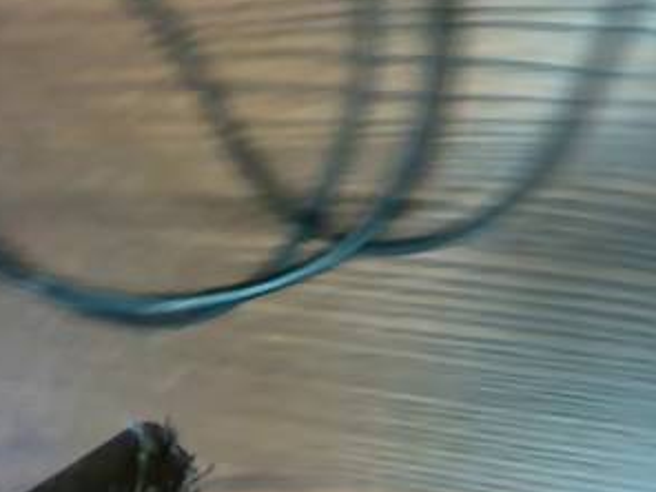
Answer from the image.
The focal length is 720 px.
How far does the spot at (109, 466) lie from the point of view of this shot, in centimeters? 8.7
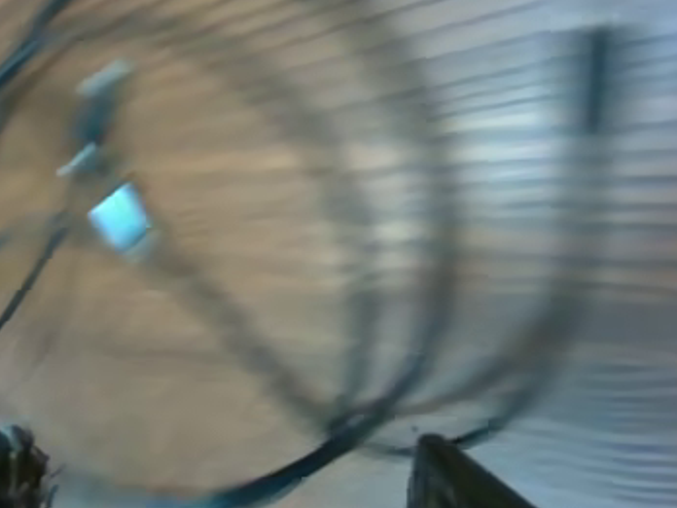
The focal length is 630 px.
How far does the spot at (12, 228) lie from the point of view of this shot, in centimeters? 26.9
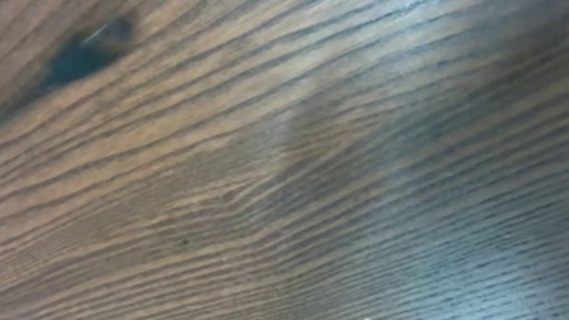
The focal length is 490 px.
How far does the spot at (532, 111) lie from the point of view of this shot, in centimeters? 14.7
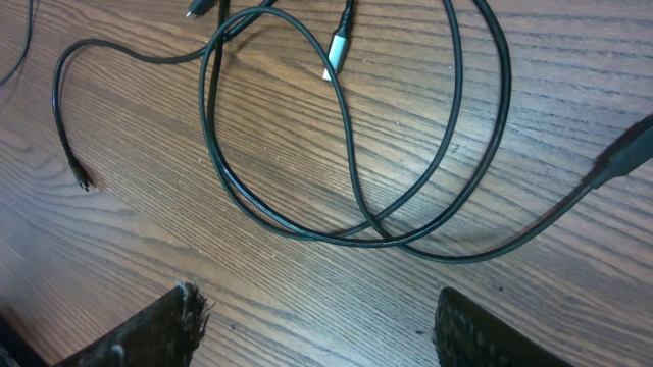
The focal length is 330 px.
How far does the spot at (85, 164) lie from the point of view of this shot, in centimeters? 32.5
